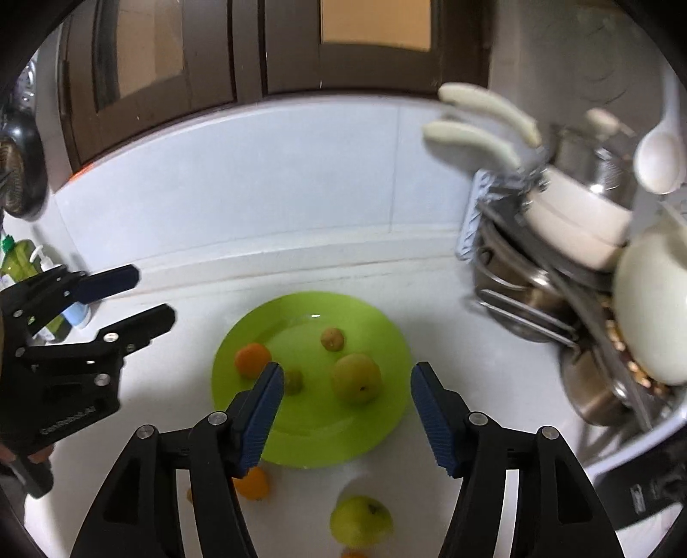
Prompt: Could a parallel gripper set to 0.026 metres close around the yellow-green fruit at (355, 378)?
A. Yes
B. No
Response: B

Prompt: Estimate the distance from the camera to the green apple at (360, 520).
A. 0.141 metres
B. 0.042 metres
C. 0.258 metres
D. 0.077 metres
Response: A

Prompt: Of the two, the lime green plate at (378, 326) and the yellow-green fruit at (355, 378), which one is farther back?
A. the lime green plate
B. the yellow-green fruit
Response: A

